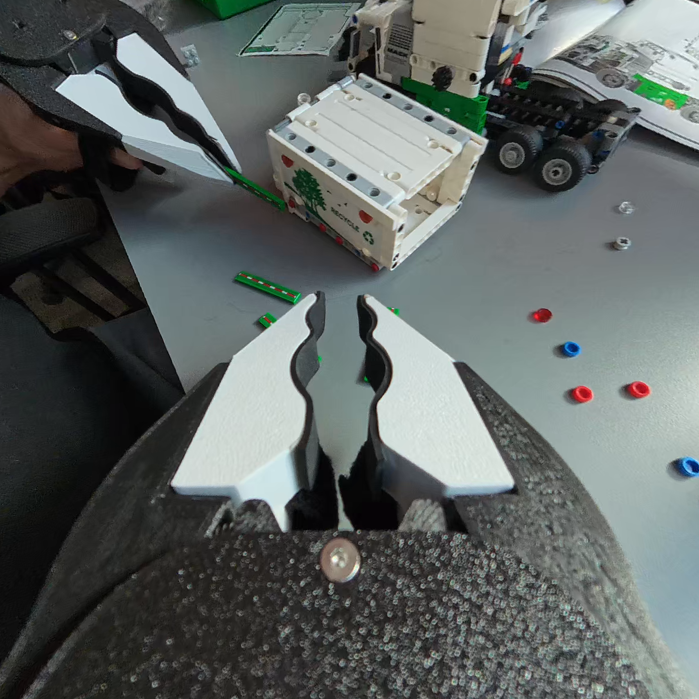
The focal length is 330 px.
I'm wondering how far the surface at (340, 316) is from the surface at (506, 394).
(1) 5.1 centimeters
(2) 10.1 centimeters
2
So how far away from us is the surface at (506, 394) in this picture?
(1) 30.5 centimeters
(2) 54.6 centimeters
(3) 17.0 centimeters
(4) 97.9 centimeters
3
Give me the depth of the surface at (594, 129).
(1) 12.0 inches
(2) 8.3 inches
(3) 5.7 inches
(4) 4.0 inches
2
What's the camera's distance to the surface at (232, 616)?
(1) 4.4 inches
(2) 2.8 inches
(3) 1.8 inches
3
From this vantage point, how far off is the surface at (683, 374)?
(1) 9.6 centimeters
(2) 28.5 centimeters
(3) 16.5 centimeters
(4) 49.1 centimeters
3
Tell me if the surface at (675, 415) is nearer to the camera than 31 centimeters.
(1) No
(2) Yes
2
